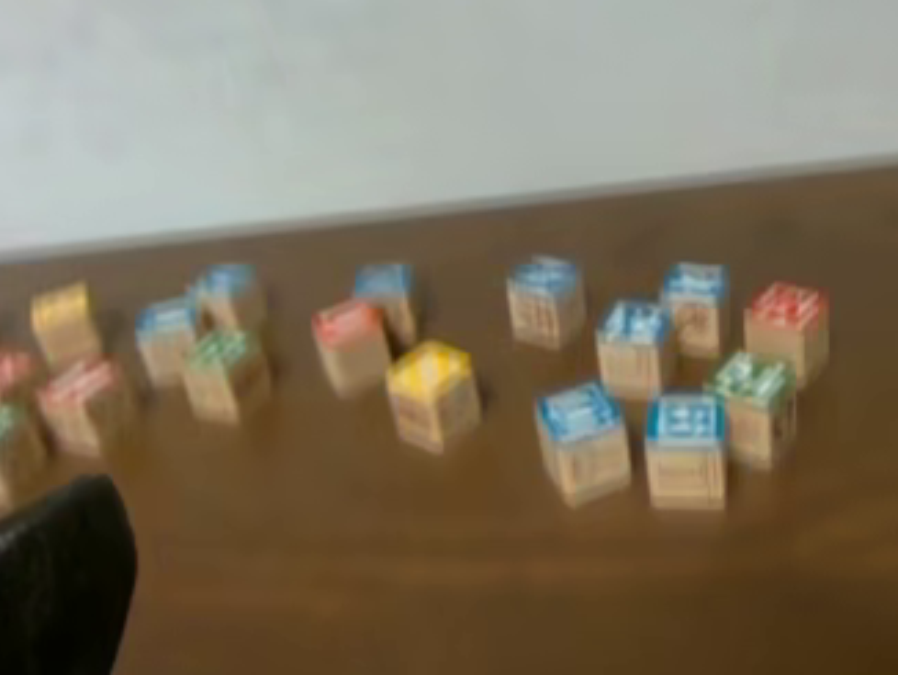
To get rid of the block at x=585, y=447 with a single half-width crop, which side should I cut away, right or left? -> Right.
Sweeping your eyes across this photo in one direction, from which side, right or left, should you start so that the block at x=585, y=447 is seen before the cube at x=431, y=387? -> Right.
